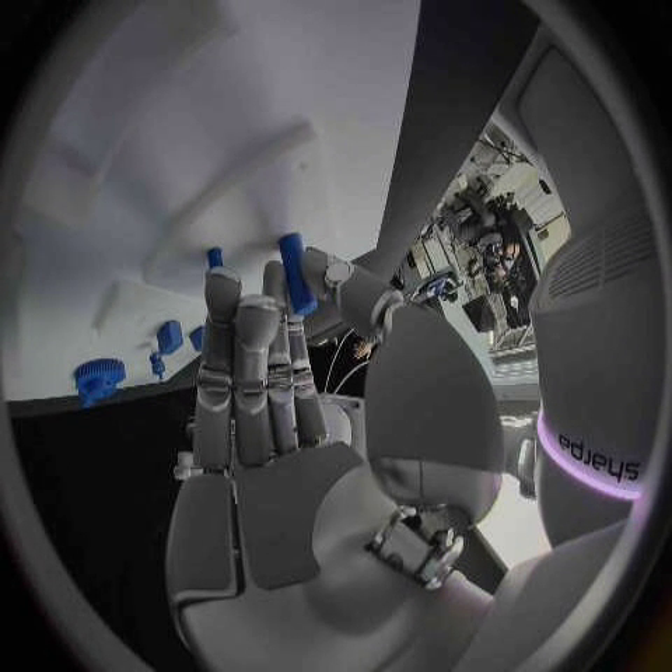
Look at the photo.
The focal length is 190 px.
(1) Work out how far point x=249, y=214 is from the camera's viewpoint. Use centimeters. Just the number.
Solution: 8.7
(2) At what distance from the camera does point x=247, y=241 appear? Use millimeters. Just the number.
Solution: 104
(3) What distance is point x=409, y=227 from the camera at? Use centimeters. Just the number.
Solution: 20.1
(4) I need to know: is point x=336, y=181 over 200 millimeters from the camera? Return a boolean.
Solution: false
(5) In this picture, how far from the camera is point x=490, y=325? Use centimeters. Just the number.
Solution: 235.3
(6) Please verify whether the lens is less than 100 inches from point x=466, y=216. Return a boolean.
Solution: true
